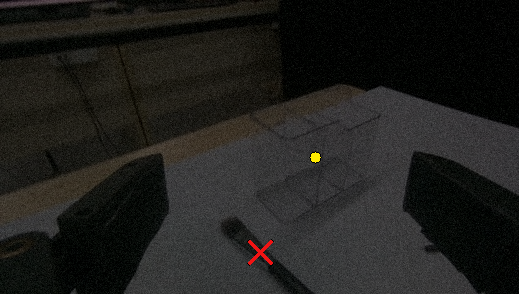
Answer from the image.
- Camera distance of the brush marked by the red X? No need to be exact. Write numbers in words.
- twenty-three centimetres
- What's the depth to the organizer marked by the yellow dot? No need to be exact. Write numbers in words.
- twenty-four centimetres
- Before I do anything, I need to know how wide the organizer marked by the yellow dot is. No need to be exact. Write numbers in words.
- thirteen centimetres
